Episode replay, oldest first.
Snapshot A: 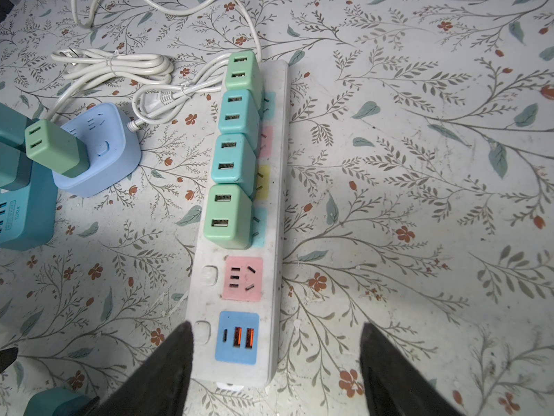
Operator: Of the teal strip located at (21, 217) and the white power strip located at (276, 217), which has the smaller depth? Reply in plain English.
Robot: the white power strip
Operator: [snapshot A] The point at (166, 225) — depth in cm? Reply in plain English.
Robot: About 26.3 cm.
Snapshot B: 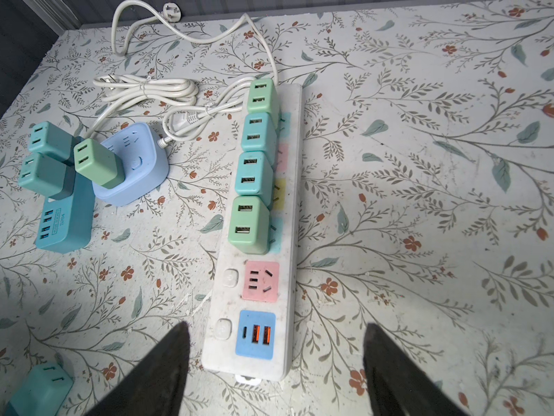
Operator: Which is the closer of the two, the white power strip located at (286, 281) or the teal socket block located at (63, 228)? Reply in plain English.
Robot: Should be the white power strip.
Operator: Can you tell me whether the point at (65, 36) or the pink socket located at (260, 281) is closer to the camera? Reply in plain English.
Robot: Pretty sure it's the pink socket located at (260, 281).
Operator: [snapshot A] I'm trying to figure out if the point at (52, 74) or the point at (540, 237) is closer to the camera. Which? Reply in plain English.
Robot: It's the point at (540, 237).
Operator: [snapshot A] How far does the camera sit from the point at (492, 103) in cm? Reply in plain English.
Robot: 23.7 cm from the camera.
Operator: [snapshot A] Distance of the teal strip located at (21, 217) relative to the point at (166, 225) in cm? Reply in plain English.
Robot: 16.5 cm or so.
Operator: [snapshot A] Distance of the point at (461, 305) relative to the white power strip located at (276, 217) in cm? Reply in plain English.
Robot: Straight line: 16.7 cm.
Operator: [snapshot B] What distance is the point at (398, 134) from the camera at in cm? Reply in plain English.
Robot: 27.3 cm.
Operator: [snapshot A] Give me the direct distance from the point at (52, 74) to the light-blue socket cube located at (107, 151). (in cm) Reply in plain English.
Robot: About 25.9 cm, straight-line.
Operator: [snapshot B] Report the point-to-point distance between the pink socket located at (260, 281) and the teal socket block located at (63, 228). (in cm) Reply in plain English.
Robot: 27.1 cm or so.
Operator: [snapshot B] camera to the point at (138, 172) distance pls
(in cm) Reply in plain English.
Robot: Close to 30.1 cm.
